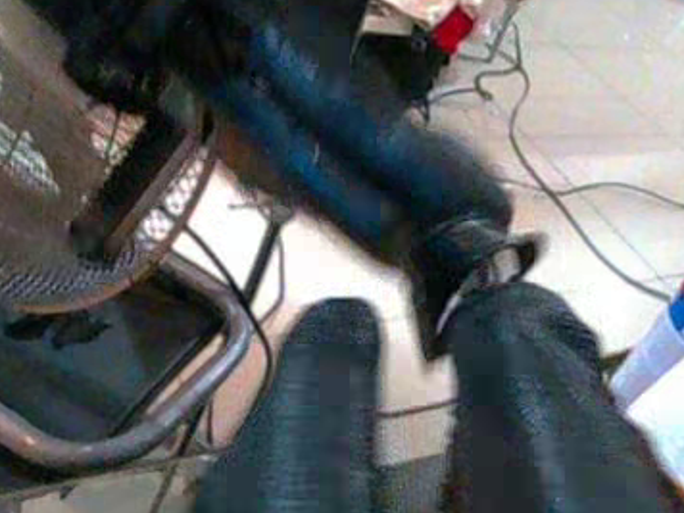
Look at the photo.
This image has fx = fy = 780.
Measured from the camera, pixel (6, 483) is 0.567 m away.
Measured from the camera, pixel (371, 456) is 0.067 m away.
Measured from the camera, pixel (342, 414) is 0.071 m away.
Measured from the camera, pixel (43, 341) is 0.668 m away.
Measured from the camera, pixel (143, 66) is 0.142 m away.
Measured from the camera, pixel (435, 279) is 0.115 m away.
